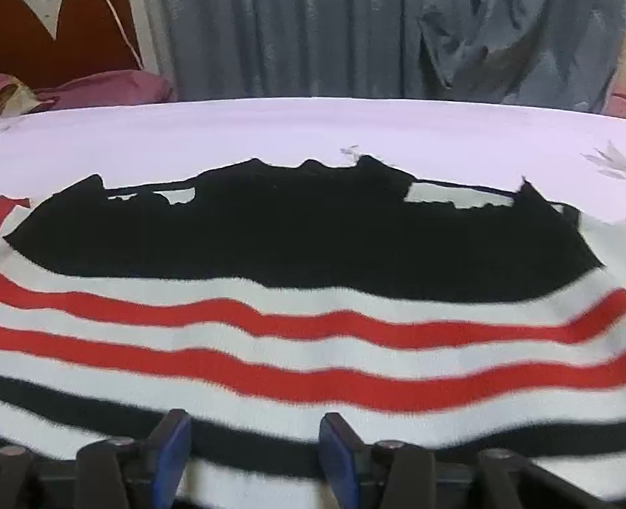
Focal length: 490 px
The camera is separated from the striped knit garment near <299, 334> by 23 cm.
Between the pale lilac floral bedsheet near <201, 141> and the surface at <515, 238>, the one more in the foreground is the surface at <515, 238>.
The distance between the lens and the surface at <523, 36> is 115 cm.
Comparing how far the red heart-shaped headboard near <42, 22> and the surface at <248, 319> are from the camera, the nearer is the surface at <248, 319>.
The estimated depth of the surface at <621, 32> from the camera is 105 cm.
